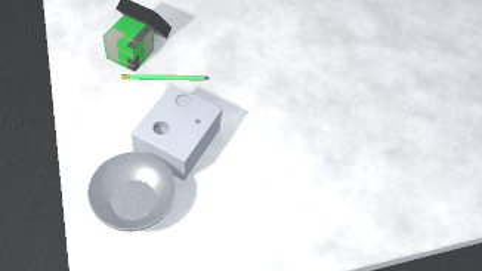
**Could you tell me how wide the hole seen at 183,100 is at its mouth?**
2 cm

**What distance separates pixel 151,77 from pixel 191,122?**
13 cm

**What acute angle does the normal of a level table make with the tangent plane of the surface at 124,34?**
90°

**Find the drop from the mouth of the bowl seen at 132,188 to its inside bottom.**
3 cm

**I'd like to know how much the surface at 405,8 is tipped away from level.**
0°

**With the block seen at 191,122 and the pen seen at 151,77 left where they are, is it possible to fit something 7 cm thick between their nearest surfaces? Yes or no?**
No

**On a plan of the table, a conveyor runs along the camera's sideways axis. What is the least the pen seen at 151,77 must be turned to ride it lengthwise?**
4°

